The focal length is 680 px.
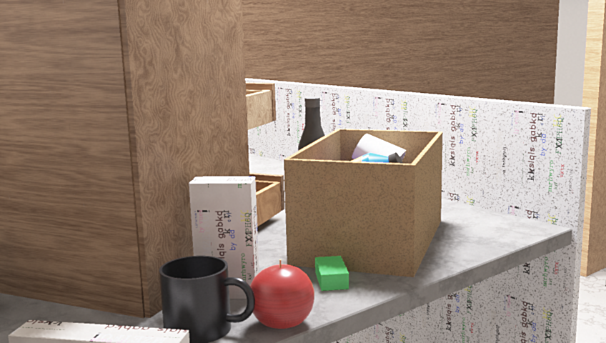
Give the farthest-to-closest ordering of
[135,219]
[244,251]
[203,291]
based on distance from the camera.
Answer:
[244,251], [135,219], [203,291]

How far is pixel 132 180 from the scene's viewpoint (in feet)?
2.790

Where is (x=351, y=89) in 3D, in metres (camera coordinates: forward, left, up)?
(1.603, -0.114, 0.193)

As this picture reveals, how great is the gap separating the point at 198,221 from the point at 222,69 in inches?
9.60

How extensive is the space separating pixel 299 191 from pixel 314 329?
0.251m

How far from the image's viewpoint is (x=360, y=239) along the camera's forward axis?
102.0cm

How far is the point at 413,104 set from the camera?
145.9cm

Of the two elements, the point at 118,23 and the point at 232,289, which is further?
the point at 232,289

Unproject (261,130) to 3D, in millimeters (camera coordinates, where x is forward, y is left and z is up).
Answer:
(1920, 118, 116)

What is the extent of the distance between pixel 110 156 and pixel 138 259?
136 millimetres

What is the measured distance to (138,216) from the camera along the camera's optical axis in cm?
86.2

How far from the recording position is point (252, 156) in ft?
6.386

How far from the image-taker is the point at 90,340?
74.7cm

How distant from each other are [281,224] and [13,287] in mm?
490

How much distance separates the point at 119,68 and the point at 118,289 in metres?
0.292

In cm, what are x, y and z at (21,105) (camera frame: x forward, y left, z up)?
(89.6, 37.2, 8.7)

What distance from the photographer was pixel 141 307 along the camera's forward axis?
34.95 inches

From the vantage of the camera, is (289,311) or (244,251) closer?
(289,311)

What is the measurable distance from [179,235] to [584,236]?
212.8cm

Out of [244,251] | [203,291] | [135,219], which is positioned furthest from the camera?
[244,251]

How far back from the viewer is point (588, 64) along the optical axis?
99.25 inches

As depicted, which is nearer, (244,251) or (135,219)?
(135,219)

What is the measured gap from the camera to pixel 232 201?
0.911 meters
